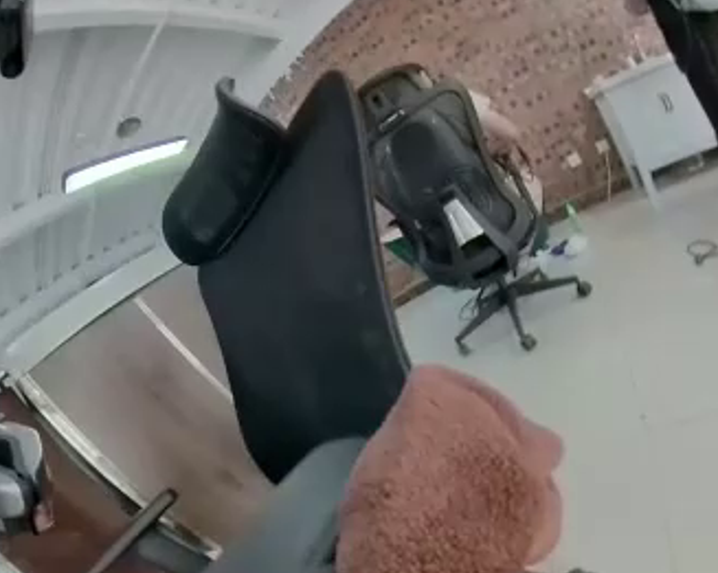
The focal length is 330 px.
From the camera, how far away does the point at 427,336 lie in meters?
2.126

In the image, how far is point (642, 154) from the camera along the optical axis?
5.920ft

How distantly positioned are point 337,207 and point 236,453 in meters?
0.753

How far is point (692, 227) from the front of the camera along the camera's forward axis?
1.178m

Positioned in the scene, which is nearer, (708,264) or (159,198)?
(708,264)

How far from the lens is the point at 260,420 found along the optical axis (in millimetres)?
563

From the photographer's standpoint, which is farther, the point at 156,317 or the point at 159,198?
the point at 159,198

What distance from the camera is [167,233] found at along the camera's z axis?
64.1 centimetres

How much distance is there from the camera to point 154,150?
305.7cm

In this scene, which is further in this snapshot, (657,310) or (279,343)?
(657,310)

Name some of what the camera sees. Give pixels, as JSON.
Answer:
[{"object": "cloth", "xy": [431, 560]}]

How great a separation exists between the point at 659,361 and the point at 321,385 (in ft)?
3.178

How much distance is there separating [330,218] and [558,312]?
1299mm

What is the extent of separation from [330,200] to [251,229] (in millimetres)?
190

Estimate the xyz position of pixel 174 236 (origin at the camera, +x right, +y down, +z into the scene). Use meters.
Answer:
(-0.350, -0.110, 0.638)

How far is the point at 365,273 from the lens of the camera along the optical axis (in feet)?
1.262

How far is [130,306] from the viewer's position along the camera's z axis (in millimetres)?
863

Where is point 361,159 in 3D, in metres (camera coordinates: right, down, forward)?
(0.000, -0.145, 0.391)
